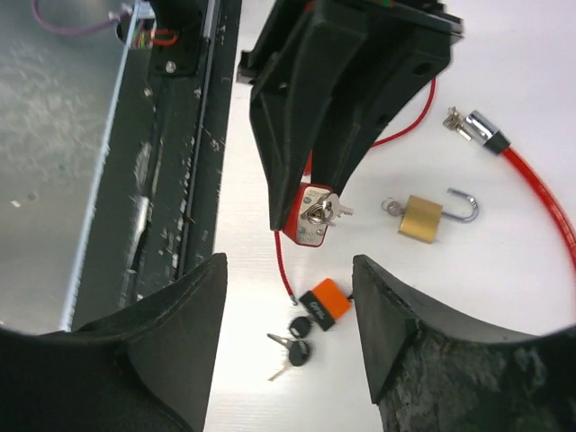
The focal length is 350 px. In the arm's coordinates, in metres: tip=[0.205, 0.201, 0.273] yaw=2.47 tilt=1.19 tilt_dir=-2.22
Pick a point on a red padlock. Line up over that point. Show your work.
Red padlock: pixel (307, 233)
Spot straight below the gripper: (309, 308)
Gap right in the picture ≈ 0.007 m
Gap up in the picture ≈ 0.023 m
Picture right, in the arm's axes = (cos(yaw), sin(yaw)) = (cos(2.47), sin(2.47)) = (-0.783, 0.622)
Picture up, in the arm's axes = (-sin(yaw), cos(yaw)) = (-0.622, -0.783)
Move = gap right * picture right + gap up * picture up = 0.007 * (-0.783, 0.622) + 0.023 * (-0.622, -0.783) = (-0.020, -0.014) m
Goal = tip + move = (0.205, 0.201) + (-0.020, -0.014) = (0.185, 0.187) m
Length of the move = sqrt((-0.020)^2 + (-0.014)^2) = 0.024 m
Lined up already (within 0.02 m)? 0.024 >= 0.02, so no
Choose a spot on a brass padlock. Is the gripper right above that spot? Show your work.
Brass padlock: pixel (423, 215)
Spot straight below the gripper: (309, 308)
Gap right in the picture ≈ 0.134 m
Gap up in the picture ≈ 0.104 m
Picture right, in the arm's axes = (cos(yaw), sin(yaw)) = (cos(2.47), sin(2.47)) = (-0.783, 0.622)
Picture up, in the arm's axes = (-sin(yaw), cos(yaw)) = (-0.622, -0.783)
Move = gap right * picture right + gap up * picture up = 0.134 * (-0.783, 0.622) + 0.104 * (-0.622, -0.783) = (-0.170, 0.002) m
Goal = tip + move = (0.205, 0.201) + (-0.170, 0.002) = (0.035, 0.203) m
Length of the move = sqrt((-0.170)^2 + 0.002^2) = 0.170 m
Lined up (within 0.02 m)? 0.170 >= 0.02, so no
